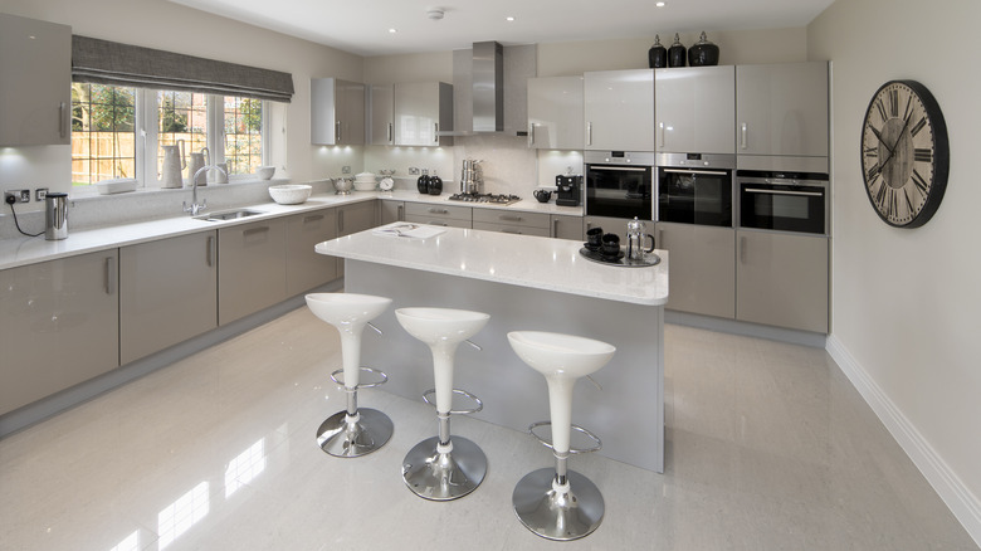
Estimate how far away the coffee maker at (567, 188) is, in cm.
511.3
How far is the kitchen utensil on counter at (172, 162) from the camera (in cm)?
410.5
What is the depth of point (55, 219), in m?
3.094
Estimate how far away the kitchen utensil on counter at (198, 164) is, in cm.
435.5
